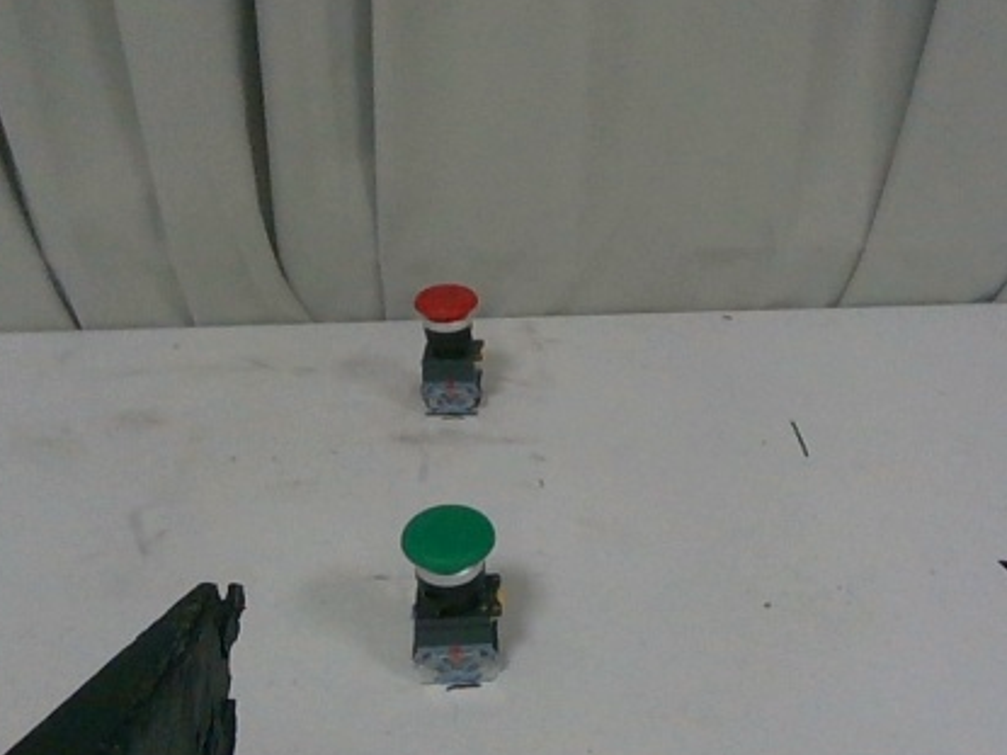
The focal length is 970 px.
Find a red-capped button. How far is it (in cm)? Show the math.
Location: (445, 304)
Edges: (413, 304), (476, 304)
Apparent size = 476 − 413 = 63 px
True size ≈ 3.7 cm
Depth = focal length × true size / apparent size = 970 × 3.7 / 63 = 57.0 cm
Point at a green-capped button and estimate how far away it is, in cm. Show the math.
Location: (445, 540)
Edges: (401, 540), (493, 540)
Apparent size = 493 − 401 = 92 px
True size ≈ 3.7 cm
Depth = focal length × true size / apparent size = 970 × 3.7 / 92 = 39.0 cm
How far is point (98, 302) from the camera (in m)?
0.692
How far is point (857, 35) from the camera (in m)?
0.581
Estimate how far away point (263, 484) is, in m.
0.547
